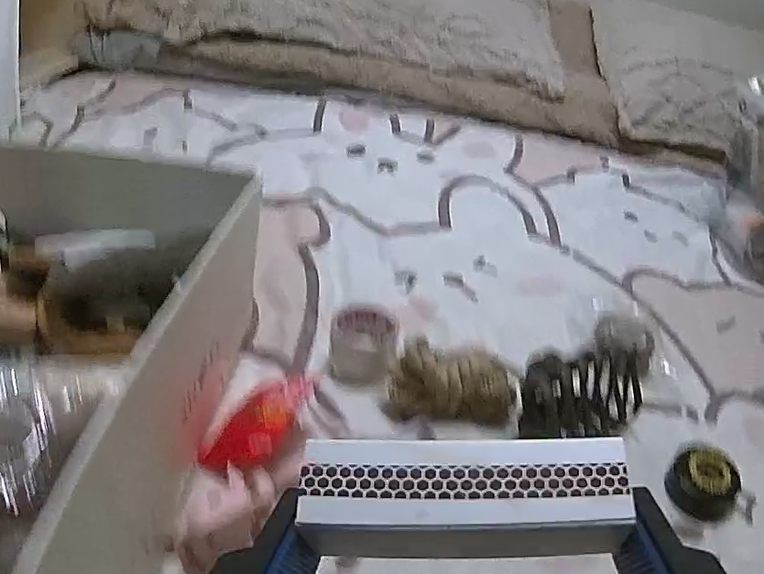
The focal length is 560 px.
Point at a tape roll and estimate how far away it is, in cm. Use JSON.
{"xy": [364, 343], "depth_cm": 34.0}
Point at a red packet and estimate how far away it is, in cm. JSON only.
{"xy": [256, 432], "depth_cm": 27.5}
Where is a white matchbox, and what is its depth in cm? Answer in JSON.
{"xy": [462, 495], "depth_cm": 10.6}
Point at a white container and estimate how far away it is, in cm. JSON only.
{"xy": [193, 369], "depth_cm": 24.5}
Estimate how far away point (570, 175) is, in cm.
70.3
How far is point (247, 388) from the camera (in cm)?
33.1
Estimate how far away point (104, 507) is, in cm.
15.2
